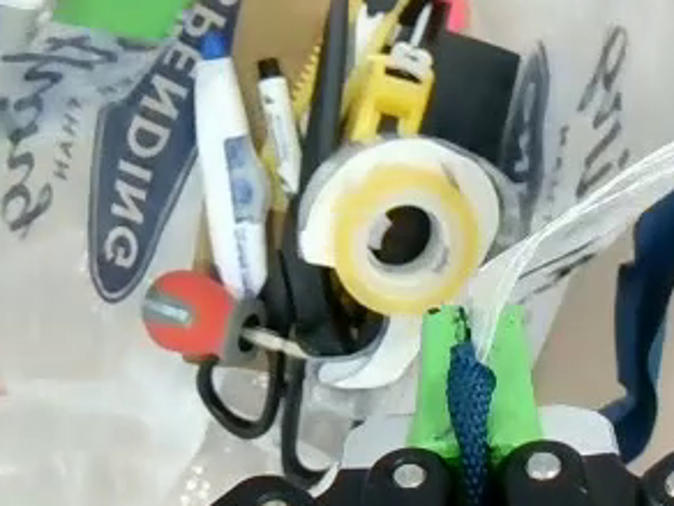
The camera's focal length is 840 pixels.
Q1. From this vantage point, how far off is the spot at pixel (423, 407)?
A1. 12.5 centimetres

Q2. How far back from the lens is the spot at pixel (488, 380)?
A2. 12.5 centimetres

Q3. how far away is the spot at pixel (483, 414) from the spot at pixel (423, 407)
A3. 1.0 centimetres

Q4. Not the pixel distance, the real one: how far is the spot at pixel (490, 322) from the spot at pixel (488, 380)?
A4. 1.3 centimetres

